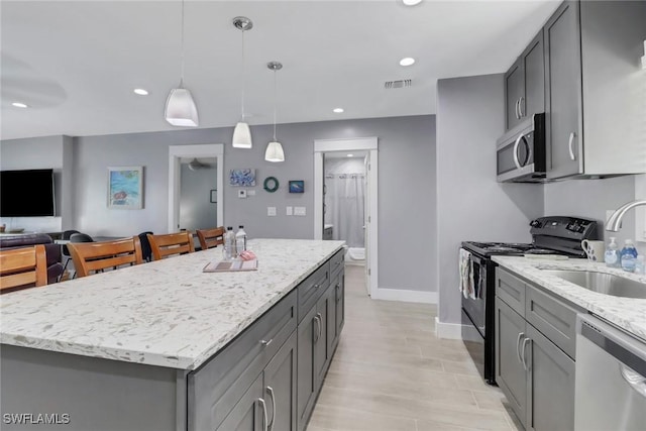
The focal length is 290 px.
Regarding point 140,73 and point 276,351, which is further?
point 140,73

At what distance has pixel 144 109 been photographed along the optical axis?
12.5 ft

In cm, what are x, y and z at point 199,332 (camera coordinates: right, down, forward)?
(-31, 30, 73)

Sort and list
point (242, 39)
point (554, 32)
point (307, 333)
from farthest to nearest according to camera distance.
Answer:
point (242, 39)
point (554, 32)
point (307, 333)

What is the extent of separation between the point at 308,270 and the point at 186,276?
0.59 metres

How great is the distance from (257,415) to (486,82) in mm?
3182

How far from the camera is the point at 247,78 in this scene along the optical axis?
2.87 metres

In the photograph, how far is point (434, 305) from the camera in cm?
374

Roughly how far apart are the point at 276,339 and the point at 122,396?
20.2 inches

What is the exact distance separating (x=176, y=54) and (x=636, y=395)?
3.31m

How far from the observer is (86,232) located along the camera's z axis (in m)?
5.20

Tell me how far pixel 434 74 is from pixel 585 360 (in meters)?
2.55

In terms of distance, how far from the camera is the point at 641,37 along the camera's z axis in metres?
1.54

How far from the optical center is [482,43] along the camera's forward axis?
2262mm

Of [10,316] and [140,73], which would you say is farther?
[140,73]

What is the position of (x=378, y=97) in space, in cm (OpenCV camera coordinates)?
(64, -137, 332)

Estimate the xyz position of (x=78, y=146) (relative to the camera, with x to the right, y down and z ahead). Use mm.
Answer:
(-4424, -1240, 5184)

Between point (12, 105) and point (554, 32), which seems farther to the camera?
point (12, 105)

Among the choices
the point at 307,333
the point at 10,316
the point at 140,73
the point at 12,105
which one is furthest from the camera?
the point at 12,105

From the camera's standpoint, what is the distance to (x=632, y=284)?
1.39 m

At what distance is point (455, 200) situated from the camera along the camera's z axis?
2793 millimetres

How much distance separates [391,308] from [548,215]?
1.94 meters

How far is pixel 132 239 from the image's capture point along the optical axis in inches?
71.2
